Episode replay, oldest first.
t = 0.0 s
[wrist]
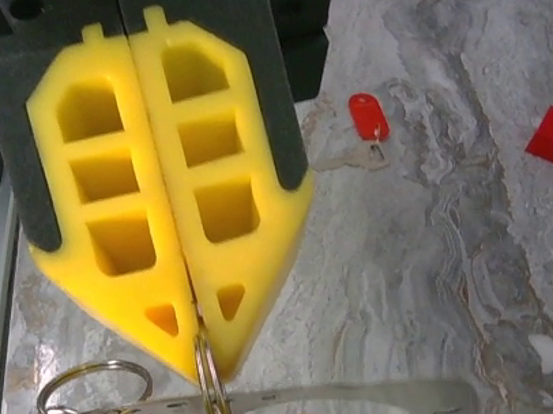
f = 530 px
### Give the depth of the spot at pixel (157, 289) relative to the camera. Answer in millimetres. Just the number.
89

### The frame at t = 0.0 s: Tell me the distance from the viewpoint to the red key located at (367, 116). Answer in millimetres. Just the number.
393

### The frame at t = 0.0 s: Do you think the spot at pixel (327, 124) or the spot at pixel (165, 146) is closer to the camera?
spot at pixel (165, 146)

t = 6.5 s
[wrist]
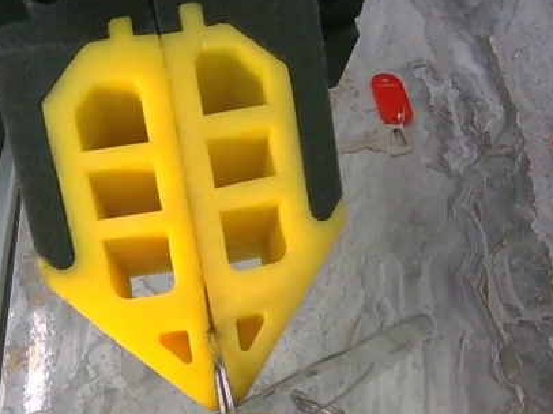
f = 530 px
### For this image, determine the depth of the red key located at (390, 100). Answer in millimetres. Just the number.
375

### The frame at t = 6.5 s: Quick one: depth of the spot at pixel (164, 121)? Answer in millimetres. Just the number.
84

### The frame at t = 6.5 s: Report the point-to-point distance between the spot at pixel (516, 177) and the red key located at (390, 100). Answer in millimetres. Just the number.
96

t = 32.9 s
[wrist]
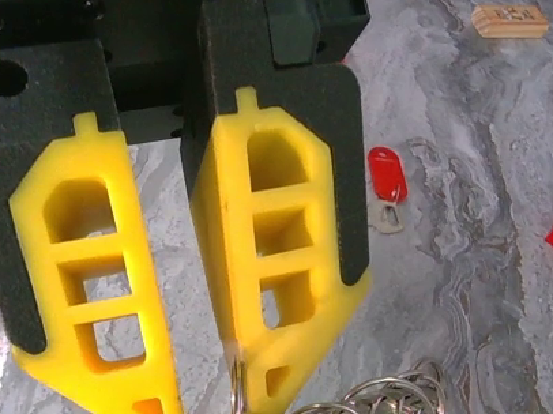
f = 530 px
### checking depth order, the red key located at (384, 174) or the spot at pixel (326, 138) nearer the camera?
spot at pixel (326, 138)

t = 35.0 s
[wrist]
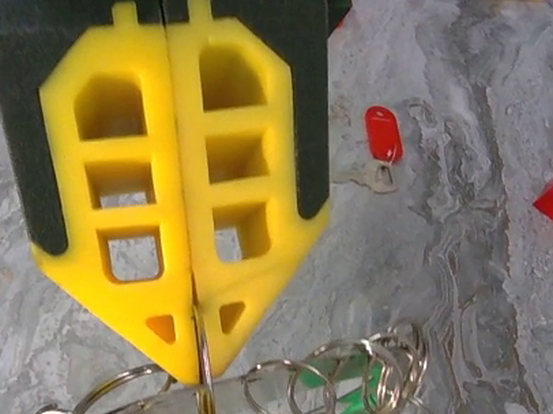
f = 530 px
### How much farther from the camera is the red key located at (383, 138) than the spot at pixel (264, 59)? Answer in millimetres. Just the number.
279

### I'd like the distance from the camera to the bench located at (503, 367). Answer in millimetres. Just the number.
294

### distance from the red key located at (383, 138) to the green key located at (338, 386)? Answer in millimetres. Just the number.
173

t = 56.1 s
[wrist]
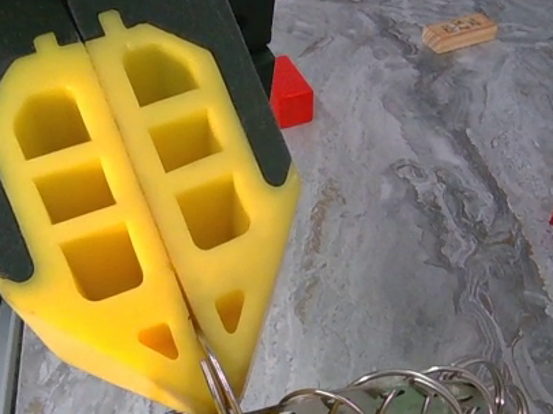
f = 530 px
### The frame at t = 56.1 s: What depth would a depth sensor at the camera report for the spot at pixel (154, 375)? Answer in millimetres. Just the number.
78

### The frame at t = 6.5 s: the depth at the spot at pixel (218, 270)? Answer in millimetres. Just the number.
86

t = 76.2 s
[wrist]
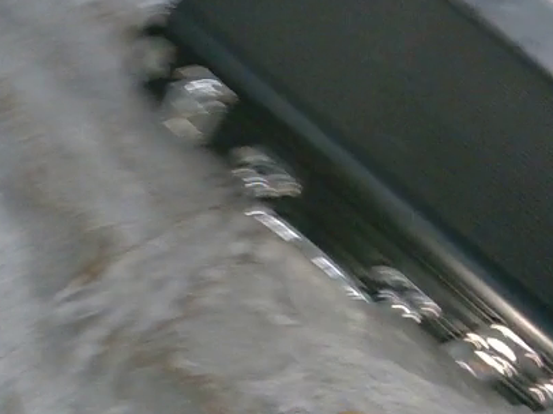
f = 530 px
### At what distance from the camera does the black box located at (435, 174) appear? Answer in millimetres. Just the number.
274

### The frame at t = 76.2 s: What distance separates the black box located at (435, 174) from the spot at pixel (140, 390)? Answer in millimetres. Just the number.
176

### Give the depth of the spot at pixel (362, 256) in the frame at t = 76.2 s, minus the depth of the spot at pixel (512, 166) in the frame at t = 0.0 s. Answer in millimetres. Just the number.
-93

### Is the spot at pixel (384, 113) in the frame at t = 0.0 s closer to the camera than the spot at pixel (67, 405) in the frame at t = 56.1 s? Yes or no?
No.

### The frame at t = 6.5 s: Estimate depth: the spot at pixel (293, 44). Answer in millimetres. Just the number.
89

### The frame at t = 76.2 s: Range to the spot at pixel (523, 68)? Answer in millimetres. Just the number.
365

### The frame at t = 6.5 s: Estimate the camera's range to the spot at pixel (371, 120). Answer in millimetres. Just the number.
367

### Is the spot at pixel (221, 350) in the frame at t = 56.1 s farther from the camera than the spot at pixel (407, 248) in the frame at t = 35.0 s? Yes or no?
No.

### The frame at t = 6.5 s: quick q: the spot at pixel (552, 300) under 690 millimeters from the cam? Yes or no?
Yes.

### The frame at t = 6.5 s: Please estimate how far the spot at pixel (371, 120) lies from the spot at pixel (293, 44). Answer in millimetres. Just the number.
286

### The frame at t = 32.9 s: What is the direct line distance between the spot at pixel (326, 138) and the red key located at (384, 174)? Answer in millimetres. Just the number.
275

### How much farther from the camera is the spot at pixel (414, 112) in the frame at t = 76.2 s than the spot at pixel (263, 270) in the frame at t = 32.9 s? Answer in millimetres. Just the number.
200

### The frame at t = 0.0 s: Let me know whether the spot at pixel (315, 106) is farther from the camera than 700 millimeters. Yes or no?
No.

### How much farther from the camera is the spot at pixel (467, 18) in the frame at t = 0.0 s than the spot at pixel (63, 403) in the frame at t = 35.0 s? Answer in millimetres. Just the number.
244

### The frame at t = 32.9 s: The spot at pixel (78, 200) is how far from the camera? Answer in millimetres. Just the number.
90

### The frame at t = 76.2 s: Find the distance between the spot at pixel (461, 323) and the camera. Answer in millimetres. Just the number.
270

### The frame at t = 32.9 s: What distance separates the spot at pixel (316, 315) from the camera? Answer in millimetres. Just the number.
98

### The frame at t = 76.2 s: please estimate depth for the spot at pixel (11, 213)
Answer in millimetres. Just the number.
245

